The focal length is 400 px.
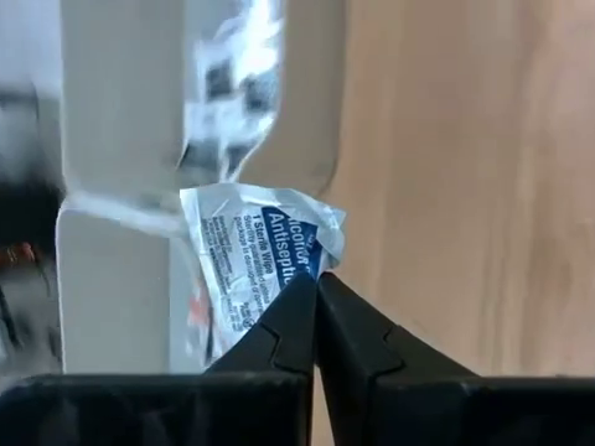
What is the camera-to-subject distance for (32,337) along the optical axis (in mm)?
2805

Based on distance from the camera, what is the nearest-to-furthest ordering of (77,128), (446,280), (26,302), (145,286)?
(446,280) < (77,128) < (145,286) < (26,302)

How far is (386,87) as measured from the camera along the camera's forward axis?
0.610ft

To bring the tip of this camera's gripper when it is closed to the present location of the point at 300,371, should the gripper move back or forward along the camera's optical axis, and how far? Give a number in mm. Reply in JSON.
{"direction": "back", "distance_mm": 52}

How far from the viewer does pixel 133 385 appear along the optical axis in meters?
0.03

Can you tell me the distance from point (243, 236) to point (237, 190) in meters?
0.01

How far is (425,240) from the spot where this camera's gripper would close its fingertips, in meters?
0.09

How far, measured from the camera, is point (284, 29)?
0.590ft

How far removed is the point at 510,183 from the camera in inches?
6.23

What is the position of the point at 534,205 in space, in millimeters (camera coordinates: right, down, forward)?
(89, -7, 154)

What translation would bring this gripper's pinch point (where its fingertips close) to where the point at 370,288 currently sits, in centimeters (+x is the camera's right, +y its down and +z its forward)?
(3.0, 1.2, 9.0)

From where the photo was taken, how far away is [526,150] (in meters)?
0.15

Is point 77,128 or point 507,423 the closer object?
point 507,423

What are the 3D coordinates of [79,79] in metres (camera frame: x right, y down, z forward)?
(-0.129, -0.085, 0.233)

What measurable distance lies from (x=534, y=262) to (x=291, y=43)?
0.450 feet

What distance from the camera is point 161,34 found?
10.57 inches

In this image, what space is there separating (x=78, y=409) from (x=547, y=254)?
0.538 feet

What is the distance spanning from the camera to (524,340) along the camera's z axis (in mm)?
160

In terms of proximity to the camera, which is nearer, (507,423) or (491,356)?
(507,423)

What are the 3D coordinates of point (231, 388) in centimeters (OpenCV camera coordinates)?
(-0.6, 1.4, 3.4)

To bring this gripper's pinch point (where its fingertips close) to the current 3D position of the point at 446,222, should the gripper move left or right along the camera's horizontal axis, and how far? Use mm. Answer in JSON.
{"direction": "right", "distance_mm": 58}

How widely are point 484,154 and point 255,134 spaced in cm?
11.1

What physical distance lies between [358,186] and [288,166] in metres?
0.04

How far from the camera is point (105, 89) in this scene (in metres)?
0.24

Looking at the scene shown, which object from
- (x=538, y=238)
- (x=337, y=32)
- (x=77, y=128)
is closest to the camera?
(x=538, y=238)

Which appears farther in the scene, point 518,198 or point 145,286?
point 145,286

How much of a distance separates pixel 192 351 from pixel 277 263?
20.5cm
